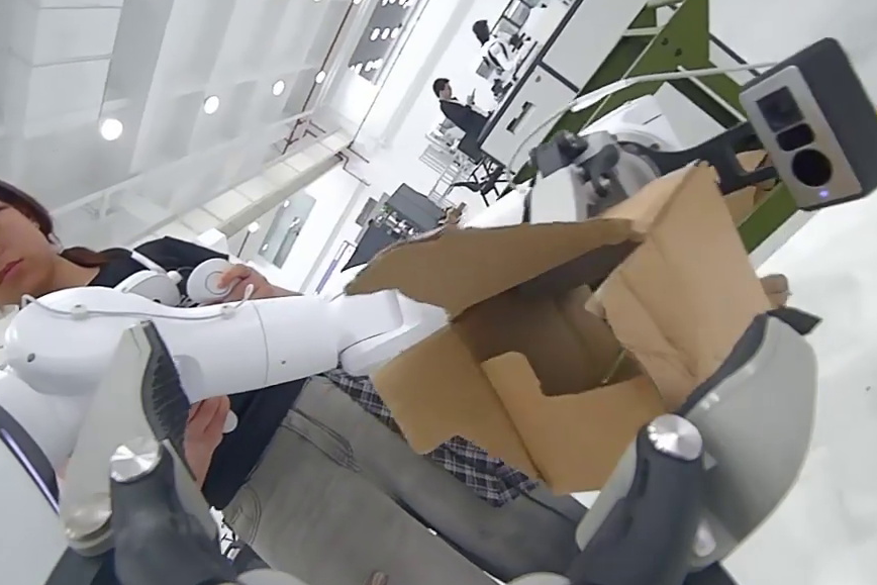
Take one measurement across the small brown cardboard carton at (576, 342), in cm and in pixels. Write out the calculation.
Physical size ≈ 14.2 cm
Edge pixels: (383, 397), (763, 291)
Size in the image = √((763 - 383)² + (397 - 291)²) = 395 px
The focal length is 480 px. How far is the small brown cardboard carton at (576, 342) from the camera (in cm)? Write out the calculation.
Distance from the camera = focal length × physical size / size in the image = 480 × 14.2 / 395 = 17.3 cm
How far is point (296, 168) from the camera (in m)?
5.949
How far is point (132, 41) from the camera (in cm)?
399.0
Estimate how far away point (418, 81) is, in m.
5.575
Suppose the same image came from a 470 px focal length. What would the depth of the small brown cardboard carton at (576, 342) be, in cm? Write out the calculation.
Distance from the camera = focal length × physical size / size in the image = 470 × 14.2 / 395 = 16.9 cm
